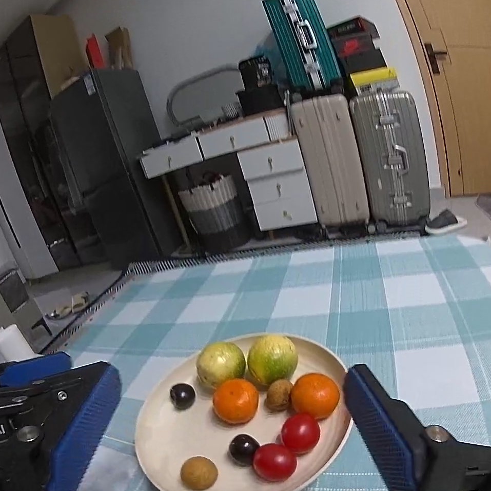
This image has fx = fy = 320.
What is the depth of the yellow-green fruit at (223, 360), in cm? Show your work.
Actual span ≈ 5.0 cm
Endpoints: (197, 372), (243, 353)
Apparent span = √((243 − 197)² + (372 − 353)²) = 50 px
Depth = focal length × actual span / apparent span = 320 × 5.0 / 50 = 32.0 cm
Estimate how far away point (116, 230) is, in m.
2.268
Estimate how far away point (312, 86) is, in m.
1.639
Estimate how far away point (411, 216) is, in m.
1.628
